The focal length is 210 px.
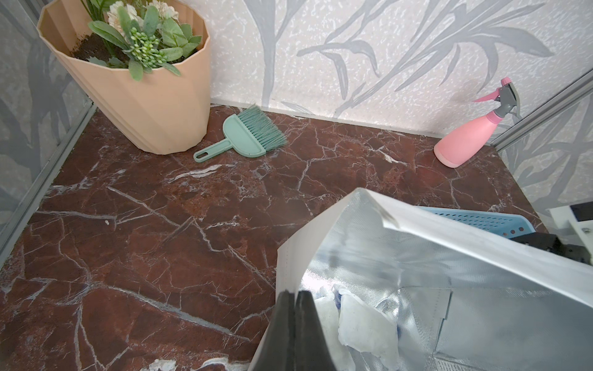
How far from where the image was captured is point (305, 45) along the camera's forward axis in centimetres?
45.0

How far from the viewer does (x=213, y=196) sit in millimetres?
387

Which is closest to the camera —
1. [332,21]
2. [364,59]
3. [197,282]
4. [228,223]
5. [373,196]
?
[373,196]

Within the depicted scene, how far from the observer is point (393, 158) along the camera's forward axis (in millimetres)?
553

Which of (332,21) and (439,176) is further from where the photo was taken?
(439,176)

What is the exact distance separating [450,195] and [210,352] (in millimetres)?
606

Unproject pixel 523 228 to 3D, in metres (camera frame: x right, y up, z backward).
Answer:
(0.480, -0.088, -0.436)

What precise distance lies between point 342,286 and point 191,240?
0.250 meters

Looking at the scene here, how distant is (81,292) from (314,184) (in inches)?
15.68

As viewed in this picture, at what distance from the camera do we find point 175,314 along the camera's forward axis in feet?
0.955

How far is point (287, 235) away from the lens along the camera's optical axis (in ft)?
1.264

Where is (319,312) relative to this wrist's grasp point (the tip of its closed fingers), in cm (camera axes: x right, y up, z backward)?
(3.4, -11.9, -19.8)

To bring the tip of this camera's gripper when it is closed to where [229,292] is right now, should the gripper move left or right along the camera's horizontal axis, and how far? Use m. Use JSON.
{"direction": "left", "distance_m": 0.101}

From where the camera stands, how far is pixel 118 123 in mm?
326

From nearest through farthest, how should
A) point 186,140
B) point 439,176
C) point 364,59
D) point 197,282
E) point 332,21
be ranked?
point 197,282, point 186,140, point 332,21, point 364,59, point 439,176

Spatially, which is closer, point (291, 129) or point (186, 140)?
point (186, 140)

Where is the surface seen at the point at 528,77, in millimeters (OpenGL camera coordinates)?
(617, 265, -548)

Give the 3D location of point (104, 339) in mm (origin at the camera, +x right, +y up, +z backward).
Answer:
(-242, -184, -263)

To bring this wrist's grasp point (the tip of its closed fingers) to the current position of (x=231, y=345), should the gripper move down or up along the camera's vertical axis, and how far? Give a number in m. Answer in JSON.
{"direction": "down", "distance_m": 0.159}

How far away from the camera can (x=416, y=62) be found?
1.637 ft

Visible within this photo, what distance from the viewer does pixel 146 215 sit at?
1.133ft

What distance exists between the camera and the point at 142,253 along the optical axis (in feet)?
1.041

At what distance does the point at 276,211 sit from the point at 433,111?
559mm

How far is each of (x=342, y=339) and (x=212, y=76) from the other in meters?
0.549

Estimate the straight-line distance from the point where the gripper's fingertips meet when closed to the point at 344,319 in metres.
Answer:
0.246

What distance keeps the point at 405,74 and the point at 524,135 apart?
1.651ft

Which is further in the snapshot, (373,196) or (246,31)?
(246,31)
